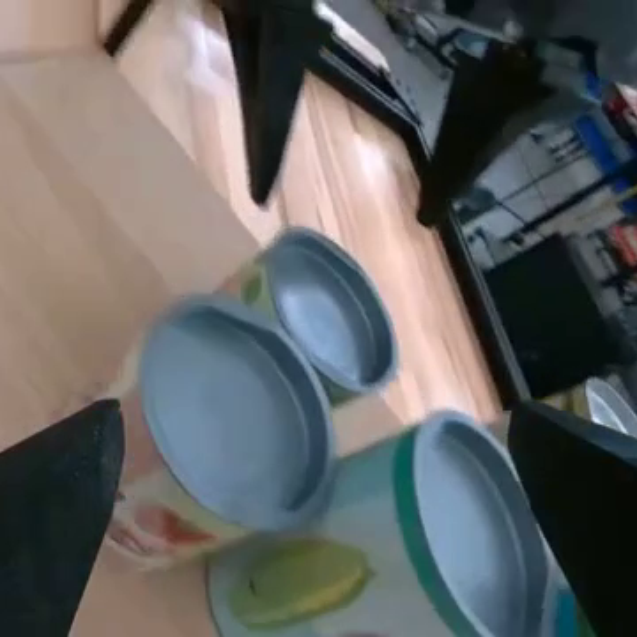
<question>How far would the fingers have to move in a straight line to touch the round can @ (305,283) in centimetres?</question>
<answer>11.2 cm</answer>
